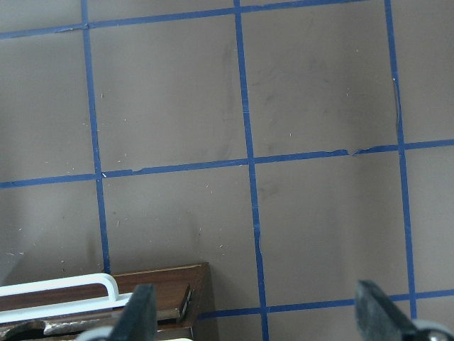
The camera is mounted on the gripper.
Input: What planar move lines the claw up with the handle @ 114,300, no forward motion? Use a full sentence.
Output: Relative to where the gripper currently aims, the handle @ 114,300 lies 5.9 inches left and 4.8 inches down.
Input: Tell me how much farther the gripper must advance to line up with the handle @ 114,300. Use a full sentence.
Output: The forward offset of the handle @ 114,300 from the gripper's fingertips along the approach axis is 8.8 inches.
